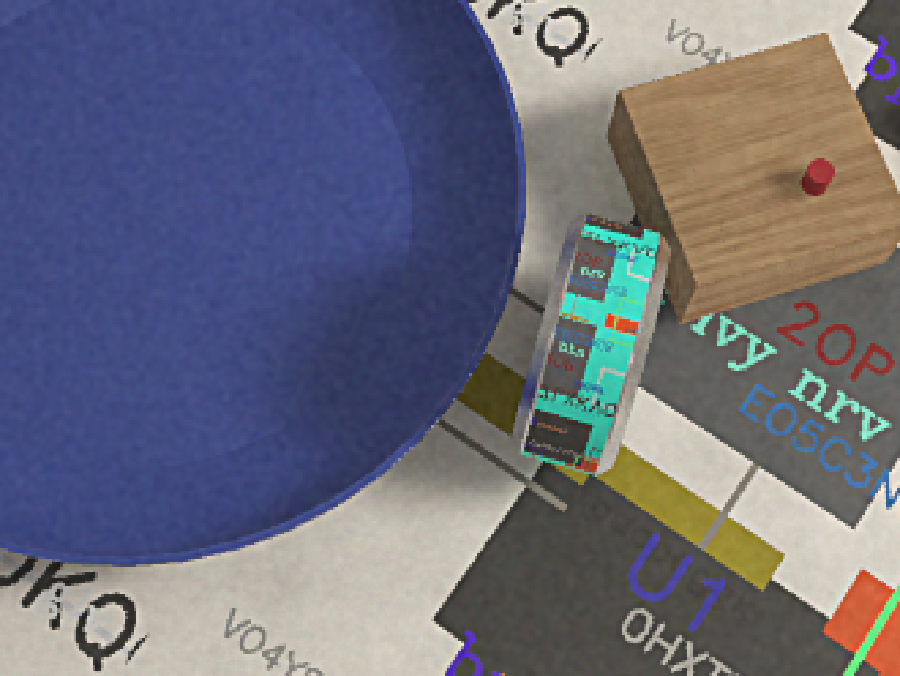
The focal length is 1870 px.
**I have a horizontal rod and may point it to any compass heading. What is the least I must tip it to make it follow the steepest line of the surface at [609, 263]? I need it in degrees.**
21 deg

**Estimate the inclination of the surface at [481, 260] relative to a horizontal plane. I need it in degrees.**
35 deg

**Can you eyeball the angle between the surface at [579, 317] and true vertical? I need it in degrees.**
80 deg

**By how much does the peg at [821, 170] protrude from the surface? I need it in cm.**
1.2 cm

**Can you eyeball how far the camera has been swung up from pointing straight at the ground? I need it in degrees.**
19 deg

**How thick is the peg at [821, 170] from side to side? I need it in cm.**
0.9 cm

